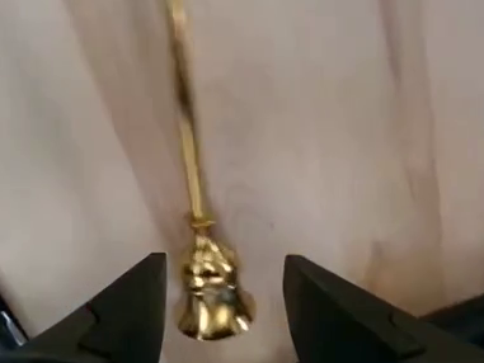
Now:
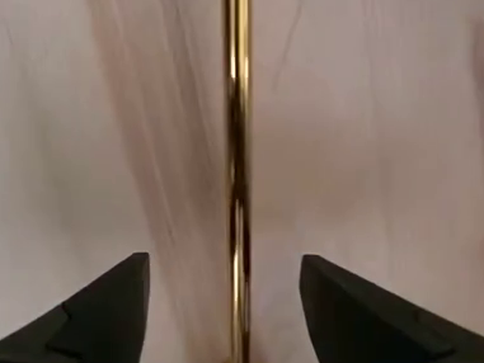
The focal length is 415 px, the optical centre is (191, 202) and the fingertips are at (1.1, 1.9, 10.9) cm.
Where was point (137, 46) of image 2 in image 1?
out of view
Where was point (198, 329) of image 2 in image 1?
[163, 203]
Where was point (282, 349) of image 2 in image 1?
[235, 207]
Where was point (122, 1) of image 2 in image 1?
out of view
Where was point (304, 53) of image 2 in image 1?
out of view
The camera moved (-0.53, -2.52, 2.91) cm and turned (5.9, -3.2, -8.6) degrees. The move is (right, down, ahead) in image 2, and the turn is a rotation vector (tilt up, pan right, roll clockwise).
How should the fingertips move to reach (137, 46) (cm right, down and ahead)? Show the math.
Match in image 1: out of view, so can't triangulate
Depth ≈ 10.8 cm
Right of the camera = (x - centre x) * depth / focal length = (137 - 191) * 10.8 / 415 = -1.4 cm
Down from the camera = (y - centre y) * depth / focal length = (46 - 202) * 10.8 / 415 = -4.1 cm
From the fingertips = (right, down, depth) - fingertips = (-1.4, -4.1, 10.8) - (1.1, 1.9, 10.9) = (-2.5, -6.0, -0.1) cm
Between the fingers? no
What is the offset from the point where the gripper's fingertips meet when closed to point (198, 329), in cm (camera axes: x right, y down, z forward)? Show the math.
Match in image 1: (163, 203)
Lens distortion: small
Without the rotation = (163, 203) rotated by (-5.9, 3.2, 8.6) degrees = (183, 243)
Shift in y = 243 - 329 = -86 px
Pixels from centre = 243 - 202 = 41 px
Depth = (focal length * move down - pixels from centre * move ahead) / shift = (415 * (-2.52) - 41 * 2.91) / (-86) = (-1045.8 - 119.31) / (-86) = -1165.11 / (-86) = 13.5 cm
Right of the camera = (x - centre x) * depth / focal length = (198 - 191) * 13.5 / 415 = 0.2 cm
Down from the camera = (y - centre y) * depth / focal length = (329 - 202) * 13.5 / 415 = 4.1 cm
From the fingertips = (right, down, depth) - fingertips = (0.2, 4.1, 13.5) - (1.1, 1.9, 10.9) = (-0.9, 2.2, 2.6) cm
Between the fingers? no
